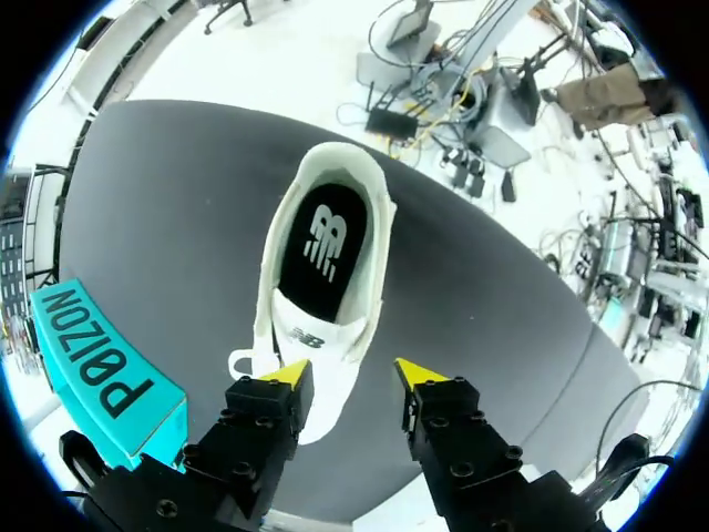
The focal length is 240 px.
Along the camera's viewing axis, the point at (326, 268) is 192mm out.
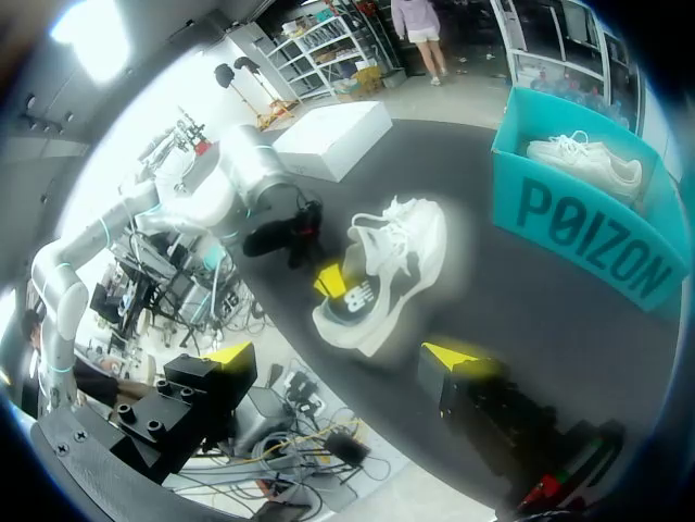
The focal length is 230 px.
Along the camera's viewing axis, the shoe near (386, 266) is 299mm out.
